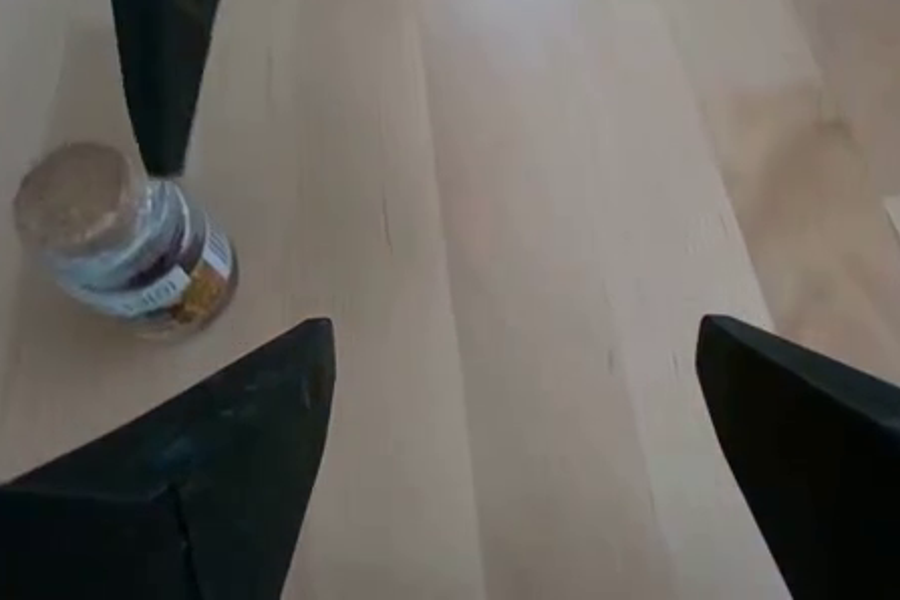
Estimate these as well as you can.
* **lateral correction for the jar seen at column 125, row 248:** Left.
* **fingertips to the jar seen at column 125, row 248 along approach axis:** 2.1 in.
